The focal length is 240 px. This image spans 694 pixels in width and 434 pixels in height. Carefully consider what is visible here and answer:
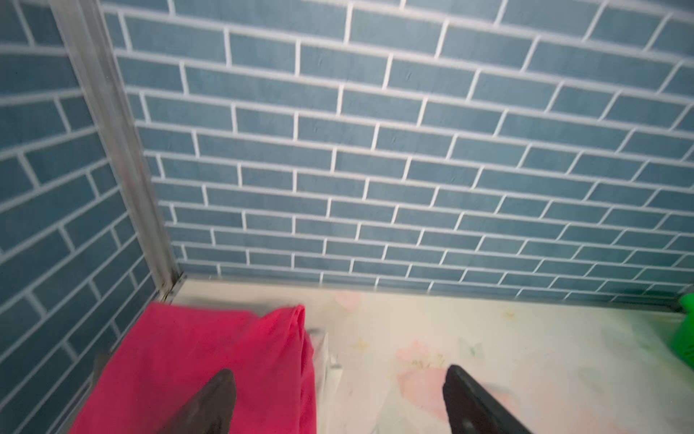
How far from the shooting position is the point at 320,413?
0.325 metres

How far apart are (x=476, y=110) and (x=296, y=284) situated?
431 mm

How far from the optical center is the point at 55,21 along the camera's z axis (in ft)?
0.897

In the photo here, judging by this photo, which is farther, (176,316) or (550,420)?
(550,420)

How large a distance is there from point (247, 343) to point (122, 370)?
0.120 meters

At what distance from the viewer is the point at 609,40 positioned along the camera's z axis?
13.03 inches

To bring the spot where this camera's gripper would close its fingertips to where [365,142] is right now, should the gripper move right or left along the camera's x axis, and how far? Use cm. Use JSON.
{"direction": "right", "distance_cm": 4.6}

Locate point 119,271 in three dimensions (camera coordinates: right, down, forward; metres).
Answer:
(-0.361, 0.053, 0.401)

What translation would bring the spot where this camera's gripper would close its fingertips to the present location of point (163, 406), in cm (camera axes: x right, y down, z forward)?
(-17.1, 10.4, 14.3)

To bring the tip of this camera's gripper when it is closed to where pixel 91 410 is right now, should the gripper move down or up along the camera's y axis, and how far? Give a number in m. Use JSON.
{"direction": "down", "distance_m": 0.094}

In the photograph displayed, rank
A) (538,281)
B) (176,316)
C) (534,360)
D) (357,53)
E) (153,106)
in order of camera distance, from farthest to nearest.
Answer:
(538,281) > (534,360) > (153,106) > (357,53) > (176,316)

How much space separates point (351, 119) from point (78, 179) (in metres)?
0.379

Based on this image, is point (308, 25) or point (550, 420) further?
point (550, 420)

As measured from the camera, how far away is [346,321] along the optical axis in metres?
0.448

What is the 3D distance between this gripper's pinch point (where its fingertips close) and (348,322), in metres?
0.366

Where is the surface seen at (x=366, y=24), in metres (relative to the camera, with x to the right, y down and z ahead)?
(0.037, -0.255, 0.313)

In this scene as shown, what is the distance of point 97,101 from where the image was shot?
32.4 cm

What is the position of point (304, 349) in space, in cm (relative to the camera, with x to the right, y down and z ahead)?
(-4.5, 14.2, 32.6)

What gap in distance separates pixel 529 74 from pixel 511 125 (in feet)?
0.209

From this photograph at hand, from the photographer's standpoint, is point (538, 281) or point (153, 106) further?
point (538, 281)

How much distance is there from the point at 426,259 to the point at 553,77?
0.334m

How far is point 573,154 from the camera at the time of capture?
0.412 m

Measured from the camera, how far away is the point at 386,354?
40.5 centimetres

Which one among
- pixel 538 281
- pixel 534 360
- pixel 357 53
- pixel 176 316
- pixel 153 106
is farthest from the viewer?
pixel 538 281

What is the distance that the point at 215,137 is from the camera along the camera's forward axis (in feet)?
1.254

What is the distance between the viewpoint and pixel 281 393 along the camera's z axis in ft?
0.891

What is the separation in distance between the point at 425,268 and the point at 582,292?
410mm
